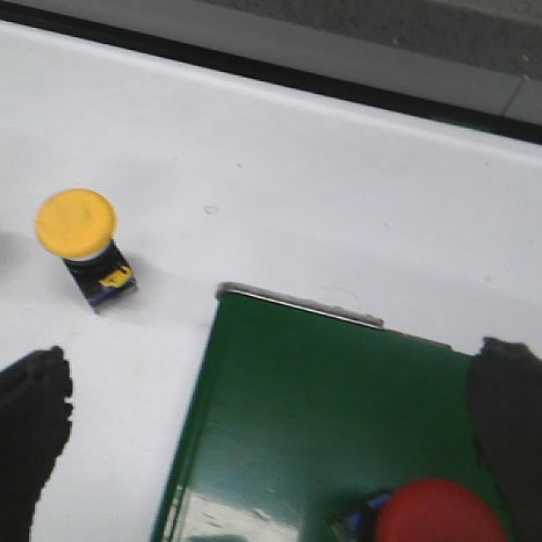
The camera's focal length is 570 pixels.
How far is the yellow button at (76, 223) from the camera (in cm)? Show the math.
Actual size: about 3.7 cm
Edge pixels: (36, 223), (115, 223)
Size in pixels = 115 - 36 = 79 px
Depth = focal length * actual size / size in pixels = 570 * 3.7 / 79 = 26.7 cm
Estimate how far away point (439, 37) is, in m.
0.351
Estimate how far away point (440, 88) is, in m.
0.399
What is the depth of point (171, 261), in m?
0.352
